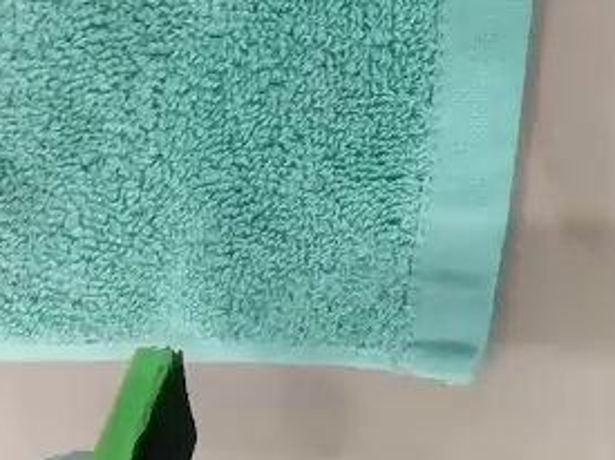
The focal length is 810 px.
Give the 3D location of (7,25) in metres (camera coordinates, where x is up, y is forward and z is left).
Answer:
(0.038, 0.148, 0.059)

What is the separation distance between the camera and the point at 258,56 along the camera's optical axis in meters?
0.145

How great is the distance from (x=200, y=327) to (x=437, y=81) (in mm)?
73

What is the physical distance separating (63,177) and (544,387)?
0.368 ft

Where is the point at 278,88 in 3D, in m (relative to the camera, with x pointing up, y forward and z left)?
(0.026, 0.147, 0.006)

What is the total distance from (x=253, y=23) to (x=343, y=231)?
44 millimetres

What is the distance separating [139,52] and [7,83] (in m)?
0.029

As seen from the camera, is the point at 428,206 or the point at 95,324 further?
the point at 95,324

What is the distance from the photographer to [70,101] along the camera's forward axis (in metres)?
0.154

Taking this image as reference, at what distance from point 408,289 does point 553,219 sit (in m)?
0.033

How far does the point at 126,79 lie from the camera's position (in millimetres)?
151

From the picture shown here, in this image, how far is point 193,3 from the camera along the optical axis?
143mm

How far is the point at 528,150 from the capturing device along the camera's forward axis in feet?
0.485

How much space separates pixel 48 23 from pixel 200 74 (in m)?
0.032

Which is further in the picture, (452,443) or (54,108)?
(452,443)

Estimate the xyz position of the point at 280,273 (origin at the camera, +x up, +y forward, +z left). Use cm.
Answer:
(-0.9, 16.6, 0.6)

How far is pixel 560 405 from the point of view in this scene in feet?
0.573

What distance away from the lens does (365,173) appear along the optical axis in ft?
0.503

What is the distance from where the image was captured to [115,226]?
165 millimetres

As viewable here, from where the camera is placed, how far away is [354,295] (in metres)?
0.166
